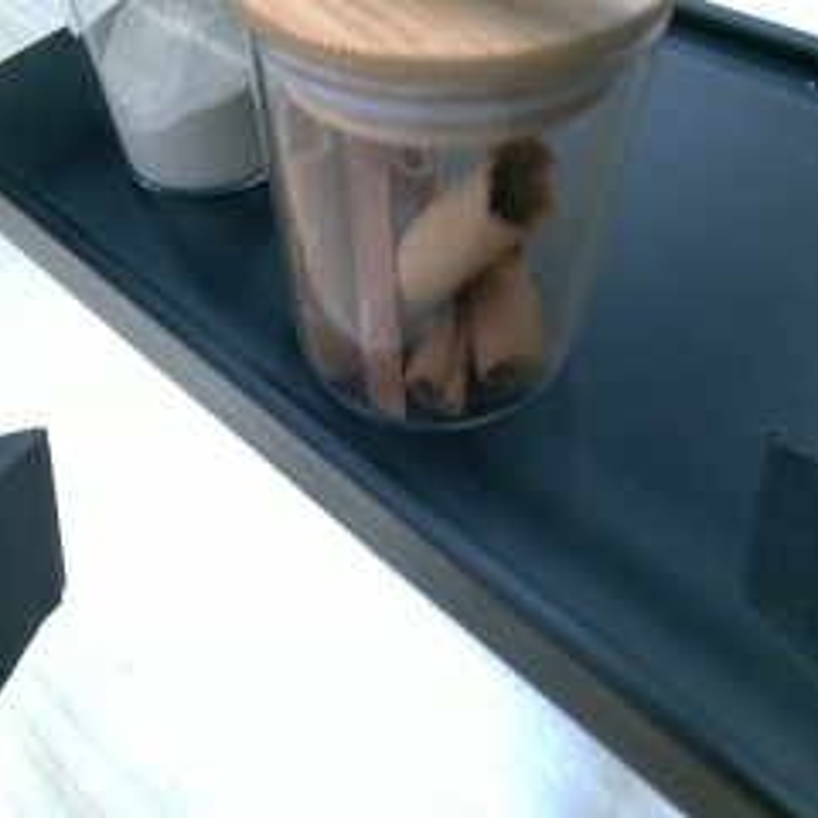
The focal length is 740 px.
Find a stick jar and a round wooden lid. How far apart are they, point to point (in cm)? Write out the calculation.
Stick jar: pixel (451, 107), depth ≈ 9.6 cm
Round wooden lid: pixel (410, 42), depth ≈ 9.1 cm
Difference in the image plane ≈ 0.8 cm
Depth difference = 9.6 − 9.1 = 0.5 cm
Total distance = √(difference in the image plane² + depth difference²) = √(0.8² + 0.5²) = 0.9 cm
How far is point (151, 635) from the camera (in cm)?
15.2
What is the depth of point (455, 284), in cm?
13.5
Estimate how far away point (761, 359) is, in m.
0.163
